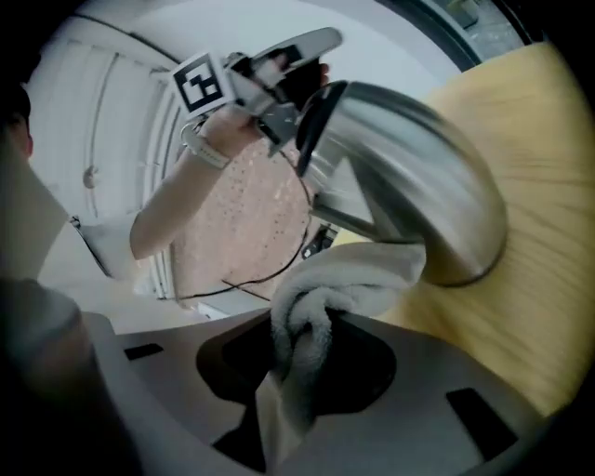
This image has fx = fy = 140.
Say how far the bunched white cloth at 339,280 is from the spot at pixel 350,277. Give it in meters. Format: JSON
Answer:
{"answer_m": 0.008}
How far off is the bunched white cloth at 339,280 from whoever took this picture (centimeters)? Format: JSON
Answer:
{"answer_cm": 9.5}
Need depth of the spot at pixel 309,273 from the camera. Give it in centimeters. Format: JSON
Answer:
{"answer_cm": 9.5}
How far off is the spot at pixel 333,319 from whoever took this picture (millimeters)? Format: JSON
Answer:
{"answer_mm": 82}
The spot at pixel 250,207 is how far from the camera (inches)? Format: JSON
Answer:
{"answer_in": 62.1}
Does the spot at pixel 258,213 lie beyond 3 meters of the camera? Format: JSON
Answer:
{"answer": false}
